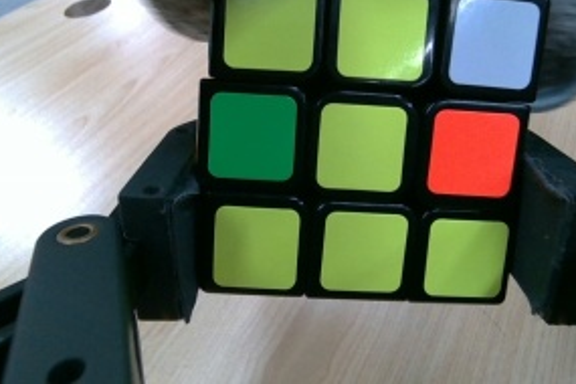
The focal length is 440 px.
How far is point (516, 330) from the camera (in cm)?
17.3
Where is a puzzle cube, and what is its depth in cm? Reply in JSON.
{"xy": [364, 146], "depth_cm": 8.1}
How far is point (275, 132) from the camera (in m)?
0.080
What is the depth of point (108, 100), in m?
0.327
